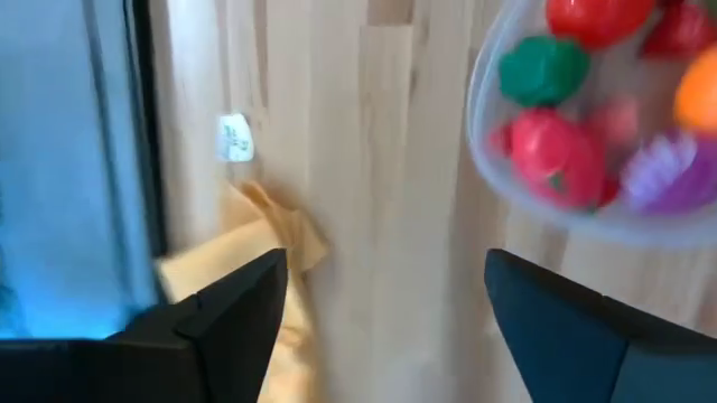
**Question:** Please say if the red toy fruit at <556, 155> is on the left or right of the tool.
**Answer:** Aligning the TCP with the red toy fruit at <556, 155> requires a shift to the right.

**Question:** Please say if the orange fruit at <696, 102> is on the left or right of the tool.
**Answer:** Aligning the TCP with the orange fruit at <696, 102> requires a shift to the right.

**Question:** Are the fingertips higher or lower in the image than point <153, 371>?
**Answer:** In the image, the fingertips appear higher than point <153, 371>.

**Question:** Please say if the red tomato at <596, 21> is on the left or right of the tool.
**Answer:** Aligning the TCP with the red tomato at <596, 21> requires a shift to the right.

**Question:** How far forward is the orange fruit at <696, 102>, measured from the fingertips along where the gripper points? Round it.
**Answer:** To be level with the orange fruit at <696, 102>, the gripper must still advance 10 cm.

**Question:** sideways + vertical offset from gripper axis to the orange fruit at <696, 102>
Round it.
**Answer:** To center the orange fruit at <696, 102> on the tool axis, the gripper moves 17 cm right and 4 cm up.

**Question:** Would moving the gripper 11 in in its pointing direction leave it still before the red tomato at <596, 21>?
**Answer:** no

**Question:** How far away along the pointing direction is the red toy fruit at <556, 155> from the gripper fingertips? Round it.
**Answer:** In the pointing direction, the distance still to close between the jaws and the red toy fruit at <556, 155> is 11 cm.

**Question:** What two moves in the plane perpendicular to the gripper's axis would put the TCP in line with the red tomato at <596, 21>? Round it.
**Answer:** In the gripper's frame, pointing the fingers straight at the red tomato at <596, 21> calls for a shift of 12 cm right and 8 cm up.

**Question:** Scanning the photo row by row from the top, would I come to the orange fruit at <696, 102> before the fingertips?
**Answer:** Yes.

